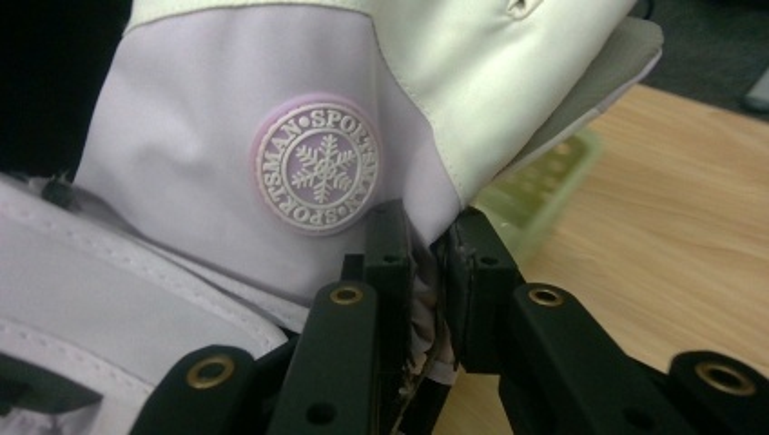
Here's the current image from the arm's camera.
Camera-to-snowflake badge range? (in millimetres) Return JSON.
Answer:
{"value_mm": 86}
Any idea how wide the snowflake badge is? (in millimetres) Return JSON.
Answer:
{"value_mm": 28}
